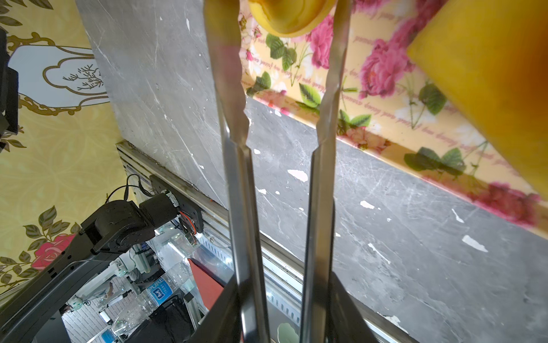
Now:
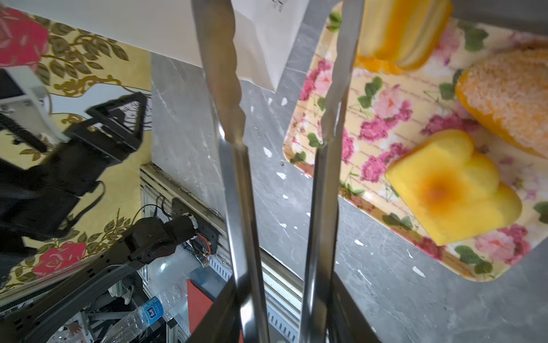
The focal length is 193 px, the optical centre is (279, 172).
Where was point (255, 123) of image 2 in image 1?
[197, 46]
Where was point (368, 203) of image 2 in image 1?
[378, 138]
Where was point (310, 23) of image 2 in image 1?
out of view
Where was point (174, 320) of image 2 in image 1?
[190, 294]
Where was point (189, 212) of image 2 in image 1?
[166, 189]
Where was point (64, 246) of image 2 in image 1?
[58, 239]
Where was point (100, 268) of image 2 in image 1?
[62, 266]
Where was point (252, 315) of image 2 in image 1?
moved
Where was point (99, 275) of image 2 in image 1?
[62, 274]
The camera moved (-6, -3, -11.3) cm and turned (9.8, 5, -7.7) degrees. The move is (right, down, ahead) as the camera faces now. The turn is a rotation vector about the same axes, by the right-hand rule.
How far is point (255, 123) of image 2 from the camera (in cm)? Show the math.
In image 1: (197, 46)
Lens distortion: small, but non-square pixels can throw off triangulation
Depth ≈ 37.0 cm
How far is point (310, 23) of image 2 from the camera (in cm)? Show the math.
In image 1: out of view, so can't triangulate
Depth ≈ 27.8 cm
